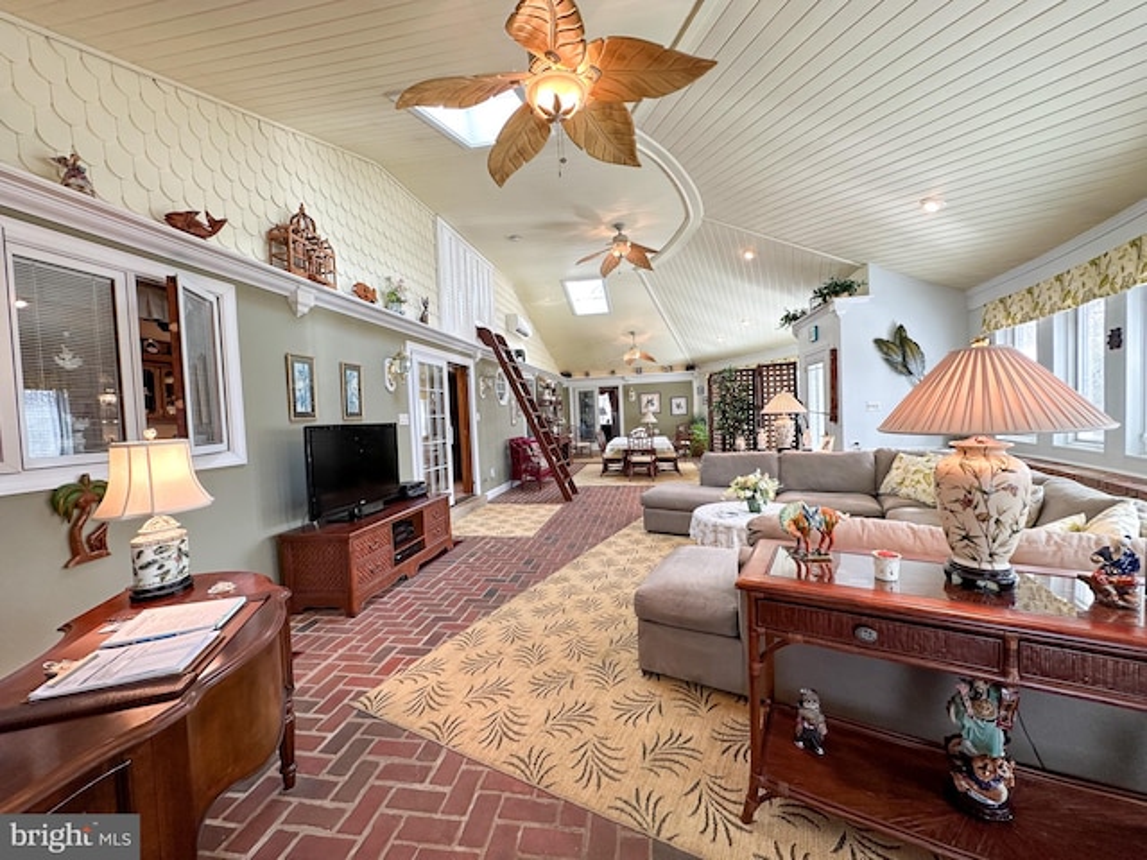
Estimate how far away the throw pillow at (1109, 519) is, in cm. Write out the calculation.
Edges: (1084, 525), (1140, 524)
True span ~ 23.5 cm
Span in the image = sqrt((1140 - 1084)**2 + (525 - 524)**2) = 56 px
Focal length ~ 440 px
Distance = focal length * true span / span in the image = 440 * 23.5 / 56 = 184.6 cm
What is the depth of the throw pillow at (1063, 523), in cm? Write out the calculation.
Edges: (1040, 528), (1087, 519)
True span ~ 22.0 cm
Span in the image = sqrt((1087 - 1040)**2 + (528 - 519)**2) = 48 px
Distance = focal length * true span / span in the image = 440 * 22.0 / 48 = 201.7 cm
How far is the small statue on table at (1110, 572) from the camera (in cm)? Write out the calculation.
Edges: (1126, 535), (1126, 608)
True span ~ 19.1 cm
Span in the image = 608 - 535 = 73 px
Distance = focal length * true span / span in the image = 440 * 19.1 / 73 = 115.1 cm
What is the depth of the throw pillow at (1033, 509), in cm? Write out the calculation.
Edges: (1040, 484), (1030, 528)
True span ~ 27.5 cm
Span in the image = sqrt((1040 - 1030)**2 + (528 - 484)**2) = 45 px
Distance = focal length * true span / span in the image = 440 * 27.5 / 45 = 268.9 cm
